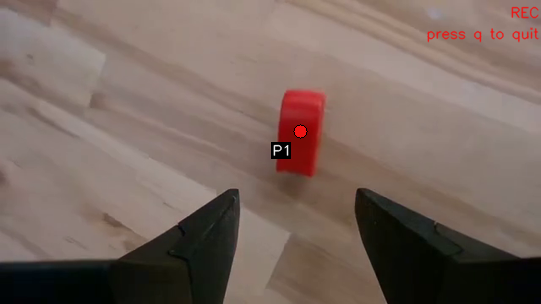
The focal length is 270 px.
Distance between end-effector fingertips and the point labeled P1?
30 millimeters
